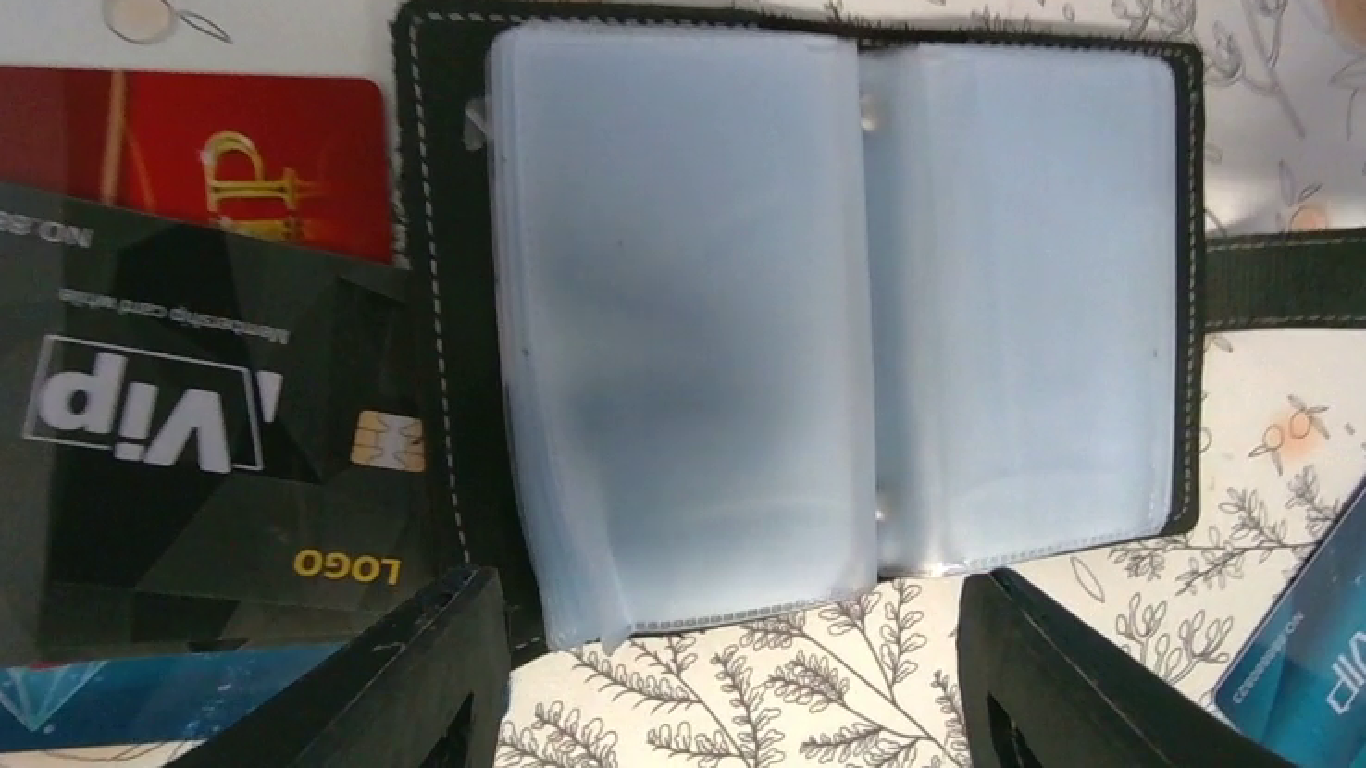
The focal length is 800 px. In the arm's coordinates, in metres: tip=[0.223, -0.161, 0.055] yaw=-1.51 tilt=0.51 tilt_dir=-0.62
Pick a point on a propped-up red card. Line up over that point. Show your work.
Propped-up red card: at (241, 152)
Going straight down, the gripper lands at: (665, 528)
Offset right in the image ~ -0.060 m
Offset up in the image ~ 0.060 m
Image right, in the arm's axes = (cos(yaw), sin(yaw)) = (cos(-1.51), sin(-1.51)) = (0.061, -0.998)
Image up, in the arm's axes = (-sin(yaw), cos(yaw)) = (0.998, 0.061)
Move = offset right * image right + offset up * image up = -0.060 * (0.061, -0.998) + 0.060 * (0.998, 0.061) = (0.056, 0.064) m
New position = tip + move = (0.223, -0.161) + (0.056, 0.064) = (0.279, -0.097) m
Distance to move = sqrt(0.056**2 + 0.064**2) = 0.085 m
Lined up to begin with (within 0.02 m)? 0.085 >= 0.02, so no
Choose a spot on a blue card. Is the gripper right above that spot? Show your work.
Blue card: at (1331, 676)
Going straight down, the gripper lands at: (665, 528)
Offset right in the image ~ 0.172 m
Offset up in the image ~ -0.060 m
Image right, in the arm's axes = (cos(yaw), sin(yaw)) = (cos(-1.51), sin(-1.51)) = (0.061, -0.998)
Image up, in the arm's axes = (-sin(yaw), cos(yaw)) = (0.998, 0.061)
Move = offset right * image right + offset up * image up = 0.172 * (0.061, -0.998) + (-0.060) * (0.998, 0.061) = (-0.049, -0.175) m
New position = tip + move = (0.223, -0.161) + (-0.049, -0.175) = (0.174, -0.336) m
Distance to move = sqrt((-0.049)**2 + (-0.175)**2) = 0.182 m
Lined up (within 0.02 m)? 0.182 >= 0.02, so no
